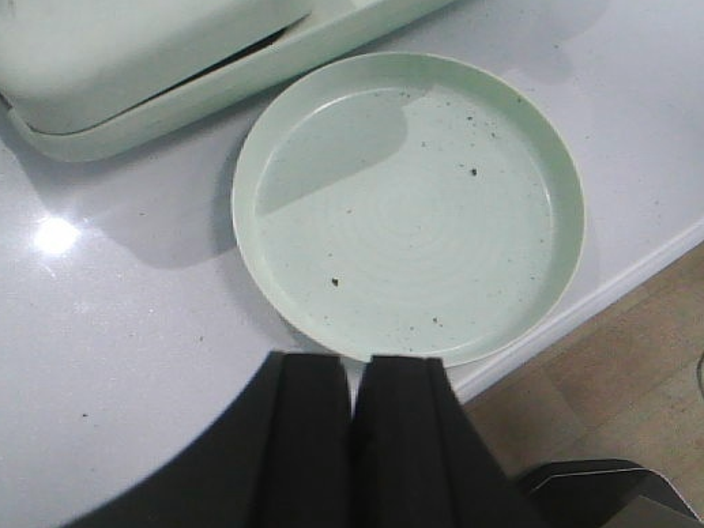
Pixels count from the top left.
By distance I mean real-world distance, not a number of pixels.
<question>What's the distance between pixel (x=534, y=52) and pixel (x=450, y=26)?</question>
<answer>0.055 m</answer>
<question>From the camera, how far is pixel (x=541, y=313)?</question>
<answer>0.335 m</answer>
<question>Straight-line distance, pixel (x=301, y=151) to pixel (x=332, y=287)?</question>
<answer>0.082 m</answer>
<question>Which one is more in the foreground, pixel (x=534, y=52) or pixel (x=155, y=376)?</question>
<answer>pixel (x=155, y=376)</answer>
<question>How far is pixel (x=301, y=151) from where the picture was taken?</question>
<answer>0.377 m</answer>
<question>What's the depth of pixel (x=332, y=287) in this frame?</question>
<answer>0.351 m</answer>
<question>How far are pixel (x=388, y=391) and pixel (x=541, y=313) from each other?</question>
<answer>0.250 m</answer>
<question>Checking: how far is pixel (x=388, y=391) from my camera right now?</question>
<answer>0.101 m</answer>
